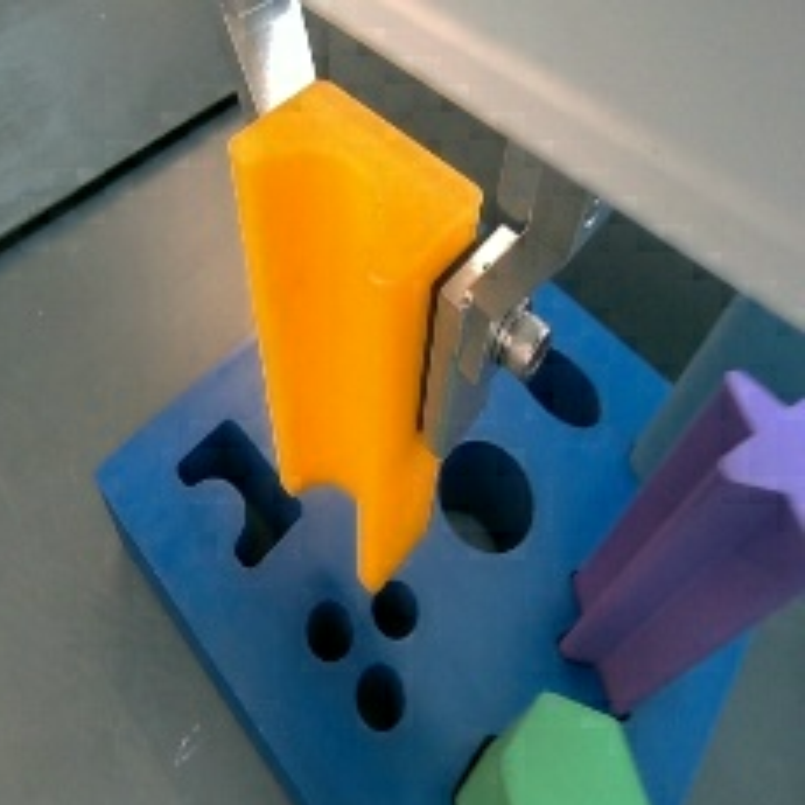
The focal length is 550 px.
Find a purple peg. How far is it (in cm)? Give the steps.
Location: (712, 544)
Endpoints: (636, 502), (776, 607)
Size in pixels = sqrt((776 - 636)^2 + (607 - 502)^2) = 175 px
Physical size: about 4.8 cm
Depth = focal length * physical size / size in pixels = 550 * 4.8 / 175 = 15.1 cm
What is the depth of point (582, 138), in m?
0.070
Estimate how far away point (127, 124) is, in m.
0.383
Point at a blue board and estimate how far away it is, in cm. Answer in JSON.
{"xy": [432, 687], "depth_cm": 20.3}
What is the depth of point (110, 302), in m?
0.336
